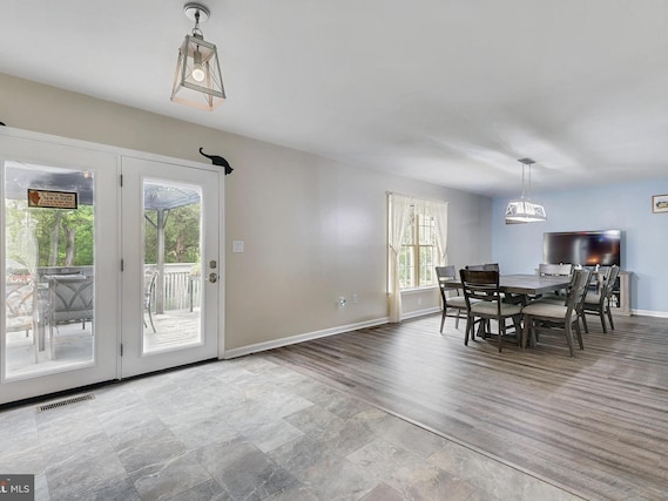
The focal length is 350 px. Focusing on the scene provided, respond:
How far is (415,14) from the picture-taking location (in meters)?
1.93

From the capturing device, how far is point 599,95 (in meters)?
2.89

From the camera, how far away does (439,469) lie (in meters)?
1.87

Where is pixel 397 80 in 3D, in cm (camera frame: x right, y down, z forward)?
(49, -132, 268)

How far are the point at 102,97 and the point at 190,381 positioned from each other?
2.59 meters

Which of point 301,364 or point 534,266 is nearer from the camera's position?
point 301,364

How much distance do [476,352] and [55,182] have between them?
14.5 ft

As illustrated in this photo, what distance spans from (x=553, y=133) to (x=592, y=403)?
8.84 ft

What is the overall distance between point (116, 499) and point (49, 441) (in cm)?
86

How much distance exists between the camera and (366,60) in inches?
94.6

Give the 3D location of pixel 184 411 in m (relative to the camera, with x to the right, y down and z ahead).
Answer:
(-1.10, 1.19, 2.53)

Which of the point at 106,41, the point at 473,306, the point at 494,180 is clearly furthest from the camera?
the point at 494,180

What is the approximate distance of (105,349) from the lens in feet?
9.71

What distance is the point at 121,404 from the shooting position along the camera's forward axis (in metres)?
2.62

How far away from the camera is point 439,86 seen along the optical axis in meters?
2.76

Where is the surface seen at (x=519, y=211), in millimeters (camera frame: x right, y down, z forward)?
(2565, -538, 4827)

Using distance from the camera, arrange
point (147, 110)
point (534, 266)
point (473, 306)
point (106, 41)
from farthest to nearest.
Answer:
point (534, 266)
point (473, 306)
point (147, 110)
point (106, 41)

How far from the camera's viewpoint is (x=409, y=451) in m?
2.04

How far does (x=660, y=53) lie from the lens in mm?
2266

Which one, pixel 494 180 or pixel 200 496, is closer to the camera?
pixel 200 496

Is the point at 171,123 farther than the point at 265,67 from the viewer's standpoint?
Yes

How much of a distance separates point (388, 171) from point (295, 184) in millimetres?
1909

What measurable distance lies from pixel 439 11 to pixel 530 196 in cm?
668
